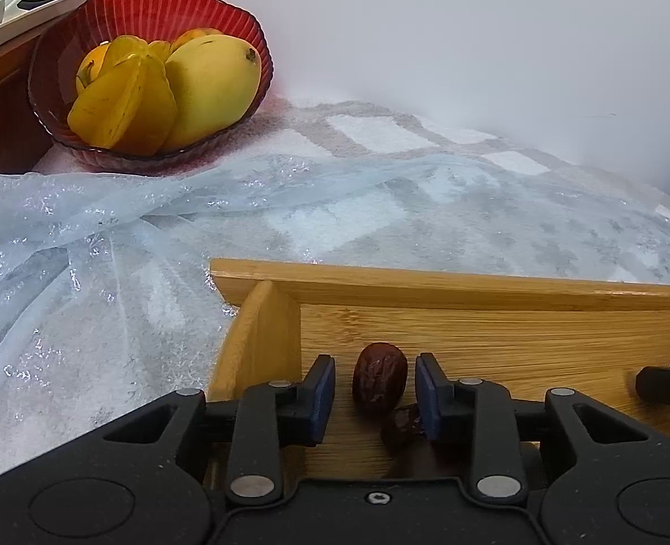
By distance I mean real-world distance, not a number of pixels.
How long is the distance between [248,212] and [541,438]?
0.710 ft

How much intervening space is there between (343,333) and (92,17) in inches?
14.53

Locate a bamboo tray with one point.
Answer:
[493,291]

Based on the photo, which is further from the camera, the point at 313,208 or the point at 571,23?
the point at 571,23

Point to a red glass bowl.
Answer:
(155, 9)

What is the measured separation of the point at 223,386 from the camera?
5.42 inches

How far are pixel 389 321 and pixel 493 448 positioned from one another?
5.37 inches

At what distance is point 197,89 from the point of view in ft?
0.89

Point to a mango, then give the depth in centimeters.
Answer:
[211,83], 27.3 centimeters

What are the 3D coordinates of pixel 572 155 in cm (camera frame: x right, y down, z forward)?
(34.2, -17.0, 52.4)

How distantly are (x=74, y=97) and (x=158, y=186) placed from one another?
0.16 metres

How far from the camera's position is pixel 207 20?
34.5 centimetres

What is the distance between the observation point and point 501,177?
0.37m

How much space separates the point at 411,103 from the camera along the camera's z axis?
19.06 inches

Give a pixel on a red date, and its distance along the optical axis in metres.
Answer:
[379, 379], 0.164 metres

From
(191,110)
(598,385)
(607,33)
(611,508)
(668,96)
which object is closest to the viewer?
(611,508)

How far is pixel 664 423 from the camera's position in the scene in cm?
17.4

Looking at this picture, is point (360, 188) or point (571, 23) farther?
point (571, 23)

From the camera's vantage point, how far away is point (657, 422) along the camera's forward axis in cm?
17.4

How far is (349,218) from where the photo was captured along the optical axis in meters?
0.27

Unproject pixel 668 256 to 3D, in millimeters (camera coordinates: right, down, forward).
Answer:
(335, -14, 326)
